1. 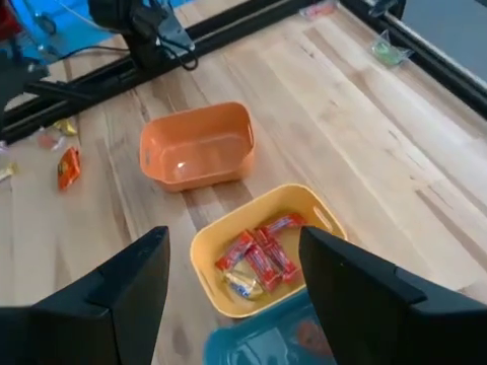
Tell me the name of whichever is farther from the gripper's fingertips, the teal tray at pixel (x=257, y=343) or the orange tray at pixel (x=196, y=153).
the orange tray

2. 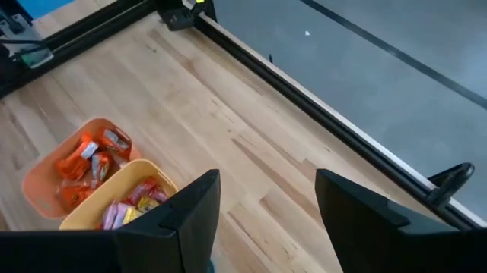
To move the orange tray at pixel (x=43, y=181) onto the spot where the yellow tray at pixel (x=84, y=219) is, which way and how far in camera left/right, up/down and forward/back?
3.3 inches to the right, then 2.0 inches down, then 1.2 inches back

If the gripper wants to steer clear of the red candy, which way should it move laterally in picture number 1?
left

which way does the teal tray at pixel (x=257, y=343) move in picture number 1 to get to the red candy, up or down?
up

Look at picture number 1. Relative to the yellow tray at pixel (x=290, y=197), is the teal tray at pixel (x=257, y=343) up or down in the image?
down

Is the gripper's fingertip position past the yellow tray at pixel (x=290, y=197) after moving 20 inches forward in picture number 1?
yes

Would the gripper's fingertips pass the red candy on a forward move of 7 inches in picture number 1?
no

